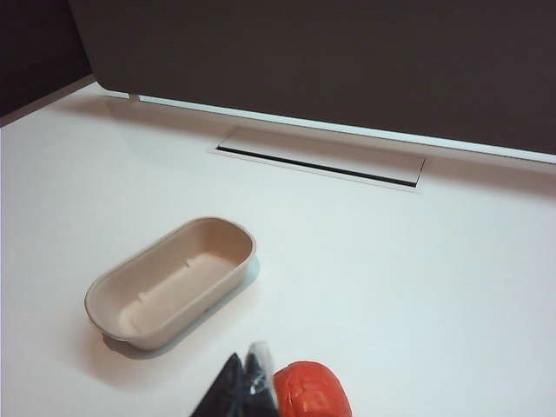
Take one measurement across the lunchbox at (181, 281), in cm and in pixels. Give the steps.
True span: about 18.5 cm
Edges: (101, 333), (251, 237)
Span in the image = sqrt((251 - 101)^2 + (333 - 237)^2) = 178 px
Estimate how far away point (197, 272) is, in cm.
49.9
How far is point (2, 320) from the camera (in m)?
0.46
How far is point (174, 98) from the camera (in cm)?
89.0
